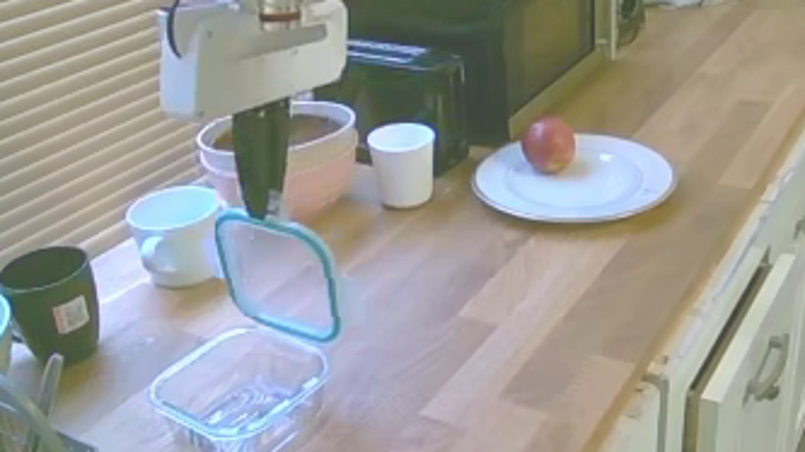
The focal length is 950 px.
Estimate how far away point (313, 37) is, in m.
0.787
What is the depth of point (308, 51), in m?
0.783
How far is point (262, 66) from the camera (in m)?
0.732
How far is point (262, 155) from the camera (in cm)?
76.7
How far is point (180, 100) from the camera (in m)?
0.676
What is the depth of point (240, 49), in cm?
70.9
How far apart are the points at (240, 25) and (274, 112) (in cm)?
9.2
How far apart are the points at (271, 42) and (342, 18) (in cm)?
9.0
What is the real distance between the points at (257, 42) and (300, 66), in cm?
5.9
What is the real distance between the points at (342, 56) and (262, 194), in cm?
14.1
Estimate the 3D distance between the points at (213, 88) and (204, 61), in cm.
2.3
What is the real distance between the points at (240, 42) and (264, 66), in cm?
3.3
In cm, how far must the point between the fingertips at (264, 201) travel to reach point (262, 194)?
1.6
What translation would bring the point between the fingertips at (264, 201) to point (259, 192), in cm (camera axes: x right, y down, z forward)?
-0.1, -0.8, -1.5
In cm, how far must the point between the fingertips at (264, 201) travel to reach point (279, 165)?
3.4
